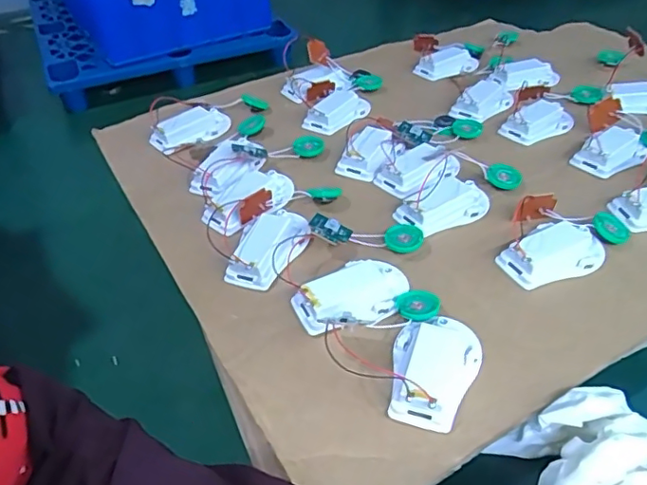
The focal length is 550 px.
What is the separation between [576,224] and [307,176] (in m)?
0.230

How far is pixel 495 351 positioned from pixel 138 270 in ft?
5.654

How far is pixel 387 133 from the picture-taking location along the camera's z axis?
0.509 m

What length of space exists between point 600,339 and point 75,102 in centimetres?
225.3

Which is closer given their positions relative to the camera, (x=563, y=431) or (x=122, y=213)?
(x=563, y=431)

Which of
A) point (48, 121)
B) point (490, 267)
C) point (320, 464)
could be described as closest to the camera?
point (320, 464)

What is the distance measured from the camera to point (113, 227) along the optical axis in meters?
1.946

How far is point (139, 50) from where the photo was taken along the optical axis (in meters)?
2.146

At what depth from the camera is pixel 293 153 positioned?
514 mm

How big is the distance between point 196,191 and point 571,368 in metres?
0.334

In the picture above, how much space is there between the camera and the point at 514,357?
1.121ft

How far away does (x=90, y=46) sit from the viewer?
2214 millimetres

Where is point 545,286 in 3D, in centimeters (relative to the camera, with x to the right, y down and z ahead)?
(15.6, 3.1, 38.0)

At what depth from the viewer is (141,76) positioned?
2.181 meters

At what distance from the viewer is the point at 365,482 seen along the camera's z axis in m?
0.295

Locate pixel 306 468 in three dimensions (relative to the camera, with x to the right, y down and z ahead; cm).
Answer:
(-0.9, 12.5, 30.3)

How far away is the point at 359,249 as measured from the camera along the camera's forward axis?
421mm

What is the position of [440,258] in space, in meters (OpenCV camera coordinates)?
(0.088, 0.012, 0.412)

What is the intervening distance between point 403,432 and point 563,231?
0.193 metres

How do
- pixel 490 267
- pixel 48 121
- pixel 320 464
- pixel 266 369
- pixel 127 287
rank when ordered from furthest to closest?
pixel 48 121 > pixel 127 287 > pixel 490 267 > pixel 266 369 > pixel 320 464

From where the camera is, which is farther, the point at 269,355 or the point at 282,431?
the point at 269,355

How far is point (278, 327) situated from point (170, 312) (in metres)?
1.585

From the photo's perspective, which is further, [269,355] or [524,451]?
[269,355]
